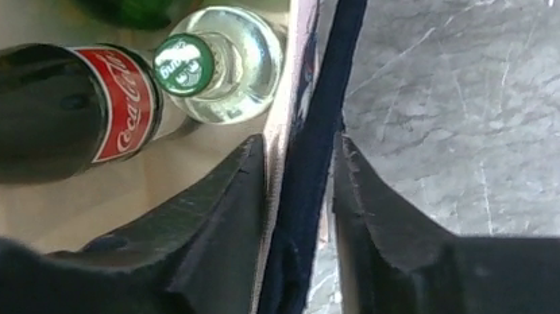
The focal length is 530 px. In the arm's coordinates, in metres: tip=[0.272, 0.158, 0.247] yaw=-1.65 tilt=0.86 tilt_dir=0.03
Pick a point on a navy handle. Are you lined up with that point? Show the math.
Navy handle: at (286, 274)
Where the gripper would land if lowered vertically: (297, 149)
Offset right in the picture ~ 0.001 m
Offset up in the picture ~ -0.028 m
Picture right, in the arm's axes = (cos(yaw), sin(yaw)) = (cos(-1.65), sin(-1.65)) = (-0.079, -0.997)
Picture up, in the arm's axes = (-sin(yaw), cos(yaw)) = (0.997, -0.079)
Move = offset right * picture right + offset up * picture up = 0.001 * (-0.079, -0.997) + (-0.028) * (0.997, -0.079) = (-0.028, 0.001) m
Goal = tip + move = (0.272, 0.158) + (-0.028, 0.001) = (0.244, 0.159) m
Distance to move = sqrt((-0.028)**2 + 0.001**2) = 0.028 m
Lined up (within 0.02 m)? 0.028 >= 0.02, so no
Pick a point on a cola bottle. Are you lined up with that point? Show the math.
Cola bottle: at (31, 112)
Where the gripper would land if lowered vertically: (297, 149)
Offset right in the picture ~ -0.107 m
Offset up in the picture ~ 0.006 m
Picture right, in the arm's axes = (cos(yaw), sin(yaw)) = (cos(-1.65), sin(-1.65)) = (-0.079, -0.997)
Picture up, in the arm's axes = (-sin(yaw), cos(yaw)) = (0.997, -0.079)
Move = offset right * picture right + offset up * picture up = -0.107 * (-0.079, -0.997) + 0.006 * (0.997, -0.079) = (0.014, 0.106) m
Goal = tip + move = (0.272, 0.158) + (0.014, 0.106) = (0.286, 0.264) m
Distance to move = sqrt(0.014**2 + 0.106**2) = 0.107 m
Lined up (within 0.02 m)? 0.107 >= 0.02, so no
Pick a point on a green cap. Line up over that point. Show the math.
Green cap: at (185, 65)
Where the gripper would land if lowered vertically: (297, 149)
Offset right in the picture ~ -0.059 m
Offset up in the picture ~ 0.024 m
Picture right, in the arm's axes = (cos(yaw), sin(yaw)) = (cos(-1.65), sin(-1.65)) = (-0.079, -0.997)
Picture up, in the arm's axes = (-sin(yaw), cos(yaw)) = (0.997, -0.079)
Move = offset right * picture right + offset up * picture up = -0.059 * (-0.079, -0.997) + 0.024 * (0.997, -0.079) = (0.029, 0.057) m
Goal = tip + move = (0.272, 0.158) + (0.029, 0.057) = (0.301, 0.215) m
Distance to move = sqrt(0.029**2 + 0.057**2) = 0.064 m
Lined up before moving (within 0.02 m)? 0.064 >= 0.02, so no
